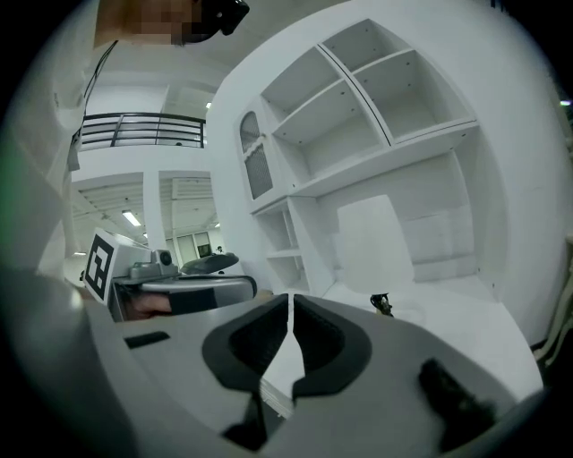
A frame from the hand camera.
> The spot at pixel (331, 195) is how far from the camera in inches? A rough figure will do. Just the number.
27
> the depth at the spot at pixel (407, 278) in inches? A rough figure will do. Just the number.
8
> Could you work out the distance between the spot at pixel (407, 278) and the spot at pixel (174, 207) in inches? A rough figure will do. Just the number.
166
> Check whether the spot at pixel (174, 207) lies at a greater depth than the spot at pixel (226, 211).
yes
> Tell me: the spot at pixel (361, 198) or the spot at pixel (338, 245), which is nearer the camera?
spot at pixel (361, 198)
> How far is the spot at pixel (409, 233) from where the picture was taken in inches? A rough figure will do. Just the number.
19
